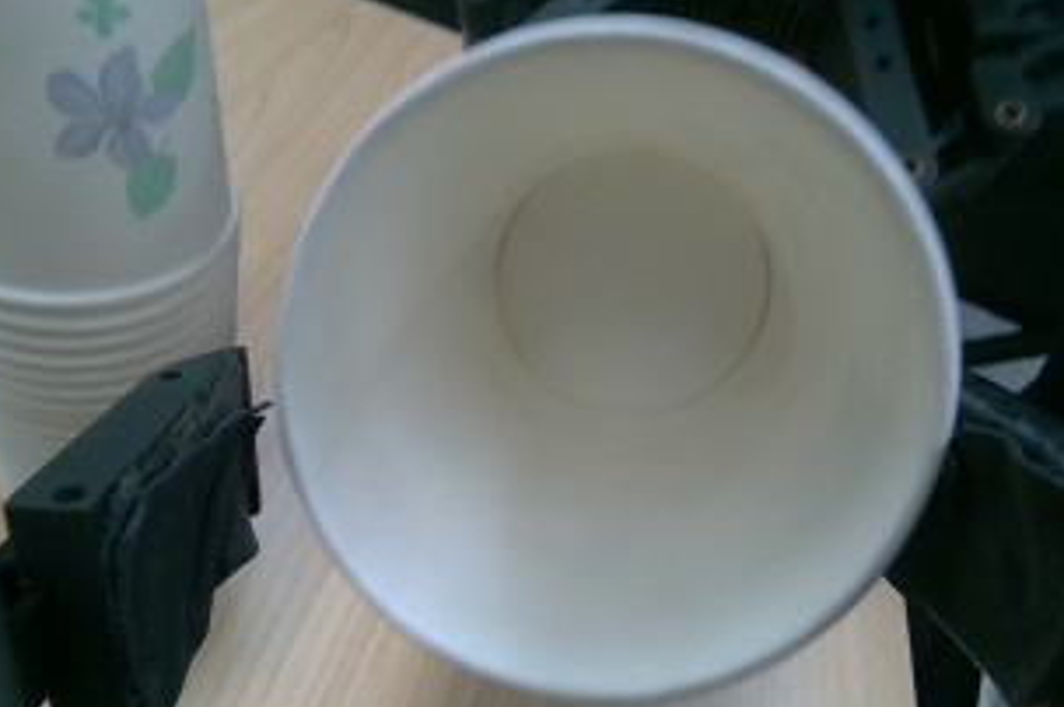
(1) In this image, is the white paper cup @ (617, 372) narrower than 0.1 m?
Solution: yes
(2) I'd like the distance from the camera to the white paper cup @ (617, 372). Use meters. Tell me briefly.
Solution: 0.143 m from the camera.
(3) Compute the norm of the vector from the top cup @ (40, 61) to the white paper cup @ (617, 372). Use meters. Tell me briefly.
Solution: About 0.114 m apart.
